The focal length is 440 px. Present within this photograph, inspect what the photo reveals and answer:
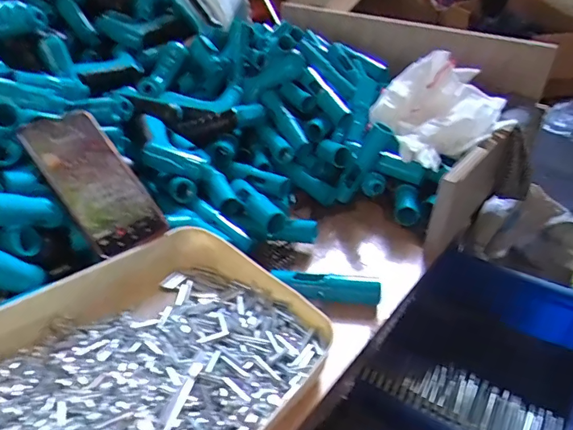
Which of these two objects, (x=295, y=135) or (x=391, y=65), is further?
(x=391, y=65)

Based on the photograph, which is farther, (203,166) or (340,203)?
(340,203)

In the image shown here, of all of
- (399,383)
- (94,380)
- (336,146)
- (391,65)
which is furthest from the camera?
(391,65)

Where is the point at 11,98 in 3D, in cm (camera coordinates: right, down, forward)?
(-30.8, -13.1, 49.5)

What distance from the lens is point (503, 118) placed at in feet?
2.065

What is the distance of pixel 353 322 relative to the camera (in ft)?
1.524

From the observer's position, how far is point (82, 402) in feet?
1.094

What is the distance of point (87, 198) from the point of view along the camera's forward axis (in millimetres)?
436

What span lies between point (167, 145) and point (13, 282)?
24.5 cm

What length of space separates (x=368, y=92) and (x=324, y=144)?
4.86 inches

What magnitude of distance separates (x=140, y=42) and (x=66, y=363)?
0.544m

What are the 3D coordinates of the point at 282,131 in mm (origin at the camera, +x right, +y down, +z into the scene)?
(-6, -126, 663)

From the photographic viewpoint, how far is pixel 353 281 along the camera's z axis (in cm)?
47.9

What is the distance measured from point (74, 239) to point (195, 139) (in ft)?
0.942

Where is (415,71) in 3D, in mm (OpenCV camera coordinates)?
(188, -210, 647)

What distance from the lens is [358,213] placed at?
0.626 m

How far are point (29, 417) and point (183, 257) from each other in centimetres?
20.9

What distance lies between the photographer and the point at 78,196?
17.06 inches

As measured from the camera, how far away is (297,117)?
68.6 cm

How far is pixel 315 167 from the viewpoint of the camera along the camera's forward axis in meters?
0.664

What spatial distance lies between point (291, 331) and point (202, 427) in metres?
0.118

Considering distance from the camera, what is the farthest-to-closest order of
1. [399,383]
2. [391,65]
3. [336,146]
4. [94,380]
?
[391,65]
[399,383]
[336,146]
[94,380]

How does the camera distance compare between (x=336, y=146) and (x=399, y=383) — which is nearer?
(x=336, y=146)
